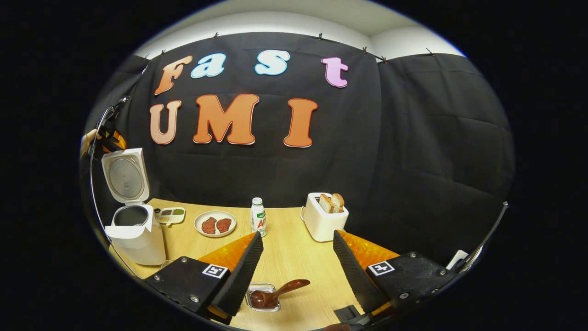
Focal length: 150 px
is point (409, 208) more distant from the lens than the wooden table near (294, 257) yes
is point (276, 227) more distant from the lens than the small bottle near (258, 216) yes
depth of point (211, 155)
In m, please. 0.731 m
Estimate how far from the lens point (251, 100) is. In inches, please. 27.0 in
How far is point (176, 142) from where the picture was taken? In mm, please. 652 mm
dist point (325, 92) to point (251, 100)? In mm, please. 438 mm
